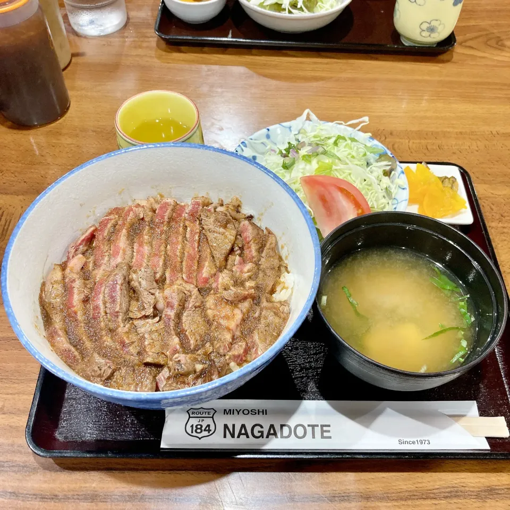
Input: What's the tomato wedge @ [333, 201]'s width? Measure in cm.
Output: It's about 5.3 cm across.
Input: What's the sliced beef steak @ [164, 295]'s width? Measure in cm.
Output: It's about 14.2 cm across.
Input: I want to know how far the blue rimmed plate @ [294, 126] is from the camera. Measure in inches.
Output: The blue rimmed plate @ [294, 126] sits about 19.6 in away.
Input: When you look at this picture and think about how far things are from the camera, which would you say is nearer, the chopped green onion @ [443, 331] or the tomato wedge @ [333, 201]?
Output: The nearer one is the chopped green onion.
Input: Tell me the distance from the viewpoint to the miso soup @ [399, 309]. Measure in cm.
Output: Roughly 38.3 cm from the viewpoint.
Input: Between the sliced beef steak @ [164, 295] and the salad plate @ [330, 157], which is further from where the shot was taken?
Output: The salad plate is further.
